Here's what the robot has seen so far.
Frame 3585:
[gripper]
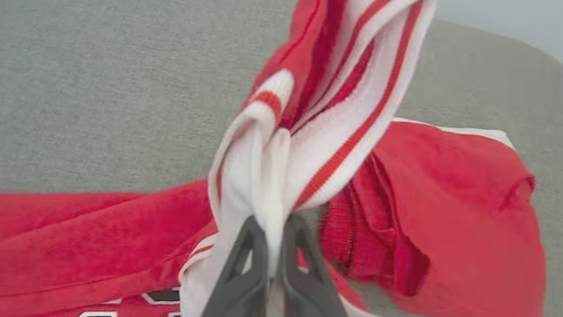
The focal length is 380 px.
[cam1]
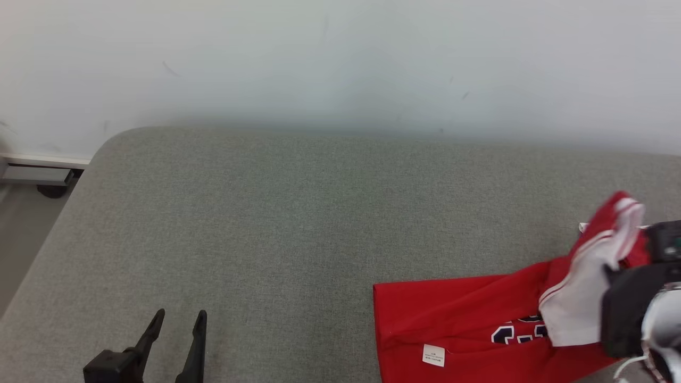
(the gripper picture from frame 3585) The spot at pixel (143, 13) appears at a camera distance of 32.7 cm.
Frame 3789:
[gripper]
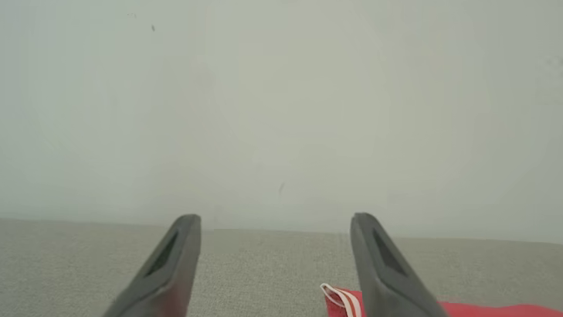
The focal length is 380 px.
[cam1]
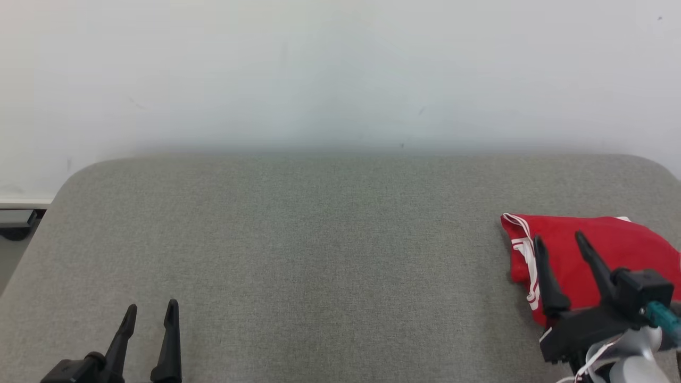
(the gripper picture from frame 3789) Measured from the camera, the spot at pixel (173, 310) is 8.0 cm away.
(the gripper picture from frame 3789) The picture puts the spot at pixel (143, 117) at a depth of 59.8 cm.
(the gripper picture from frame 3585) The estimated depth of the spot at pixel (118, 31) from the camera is 31.0 cm.
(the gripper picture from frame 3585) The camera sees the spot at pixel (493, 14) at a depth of 53.4 cm.
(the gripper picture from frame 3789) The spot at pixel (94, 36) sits 56.3 cm from the camera.
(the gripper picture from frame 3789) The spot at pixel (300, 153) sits 58.5 cm from the camera.
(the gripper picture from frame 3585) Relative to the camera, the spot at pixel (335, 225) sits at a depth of 22.0 cm.
